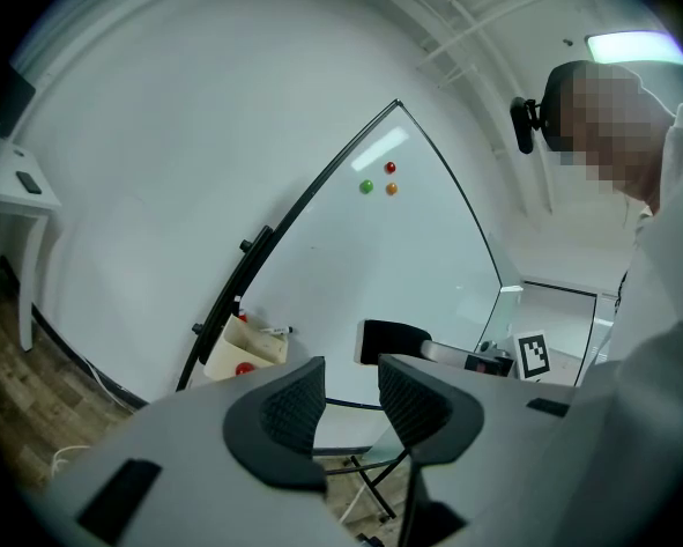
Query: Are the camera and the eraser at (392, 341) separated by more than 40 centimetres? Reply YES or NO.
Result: NO.
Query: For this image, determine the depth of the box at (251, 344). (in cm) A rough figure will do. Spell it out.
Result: Twenty-eight centimetres.
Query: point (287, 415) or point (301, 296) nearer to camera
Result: Point (287, 415).
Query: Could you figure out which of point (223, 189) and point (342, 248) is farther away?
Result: Point (342, 248).
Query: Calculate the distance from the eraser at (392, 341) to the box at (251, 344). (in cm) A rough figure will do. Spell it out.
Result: Twenty-four centimetres.
